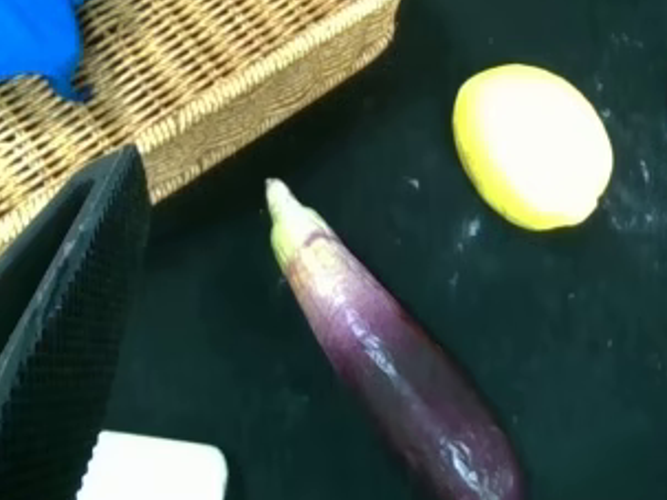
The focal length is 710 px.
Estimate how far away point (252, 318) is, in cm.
32.0
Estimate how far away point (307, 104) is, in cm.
35.6
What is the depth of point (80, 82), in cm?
33.4
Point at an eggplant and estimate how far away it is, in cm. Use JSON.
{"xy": [392, 364], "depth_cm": 28.7}
